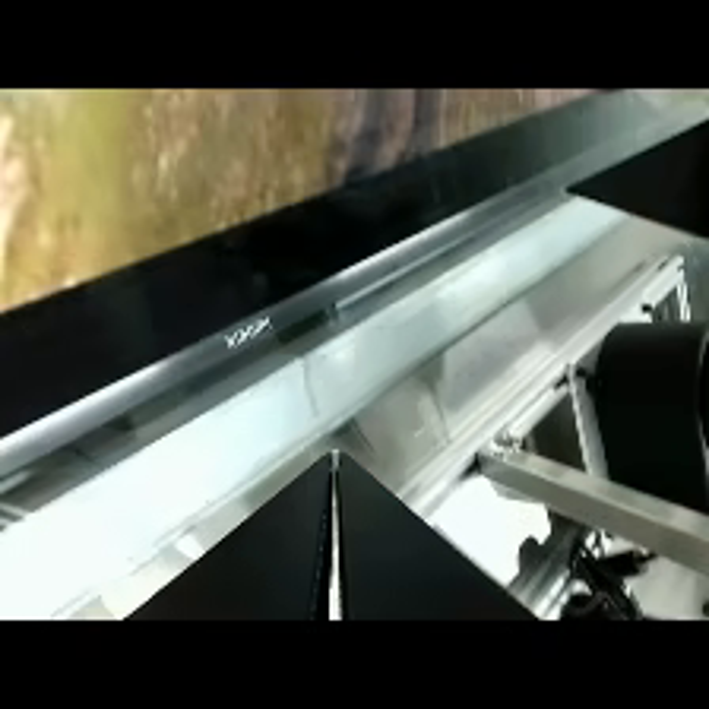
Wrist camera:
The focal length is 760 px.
Prompt: Camera-to-point at [640, 276] range? I need it in centimeters. Number only.
Response: 66.4

Prompt: Estimate how far the point at [210, 134] lies from the point at [128, 169] in the physical scene. I need it in centimeters. Number only.
Response: 4.8

Prompt: How far does the point at [606, 270] lie from the point of view of this shot? I need it in centimeters. Number only.
Response: 62.0

Prompt: how far between the point at [68, 476] and the point at [248, 390]
I need it in centimeters. Number only.
Response: 8.8

Prompt: What is the distance between the camera and the point at [210, 134]? I need it in centimeters. Number only.
Response: 34.8

Prompt: Depth to the point at [128, 169], please. I need it in centimeters. Number only.
Response: 31.9

